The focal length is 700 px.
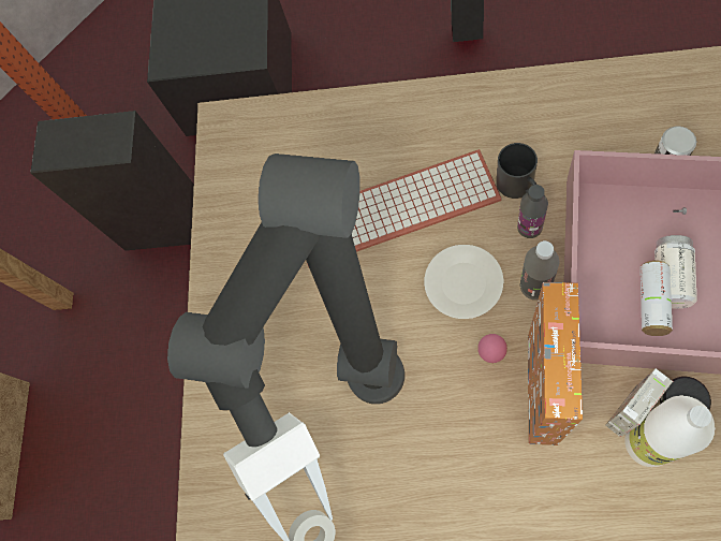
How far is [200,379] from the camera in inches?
34.56

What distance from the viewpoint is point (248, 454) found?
35.71 inches

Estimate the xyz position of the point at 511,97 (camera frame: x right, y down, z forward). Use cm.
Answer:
(34.2, -39.3, 155.9)

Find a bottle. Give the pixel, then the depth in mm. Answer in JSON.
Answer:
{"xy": [532, 211], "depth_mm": 1324}

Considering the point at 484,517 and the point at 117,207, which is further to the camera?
the point at 117,207

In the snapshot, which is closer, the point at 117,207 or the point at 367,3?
the point at 117,207

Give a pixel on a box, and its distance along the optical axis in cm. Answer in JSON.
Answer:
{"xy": [554, 365], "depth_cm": 101.9}

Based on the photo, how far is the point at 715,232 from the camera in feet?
4.508

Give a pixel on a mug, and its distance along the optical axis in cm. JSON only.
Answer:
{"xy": [516, 164], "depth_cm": 148.7}

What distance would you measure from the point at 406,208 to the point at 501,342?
1.190 ft

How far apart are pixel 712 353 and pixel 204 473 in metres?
0.966

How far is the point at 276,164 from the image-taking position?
0.760 m

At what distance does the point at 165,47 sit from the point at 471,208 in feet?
4.739

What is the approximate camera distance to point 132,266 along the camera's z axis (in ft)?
8.291

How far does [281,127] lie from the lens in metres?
1.620

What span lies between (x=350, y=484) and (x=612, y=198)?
31.08 inches

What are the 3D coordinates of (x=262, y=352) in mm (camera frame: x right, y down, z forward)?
(-128, 107, 921)

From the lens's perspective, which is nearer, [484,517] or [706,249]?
[484,517]

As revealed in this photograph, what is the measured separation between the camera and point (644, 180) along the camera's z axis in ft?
4.629

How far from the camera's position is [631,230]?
140.3cm
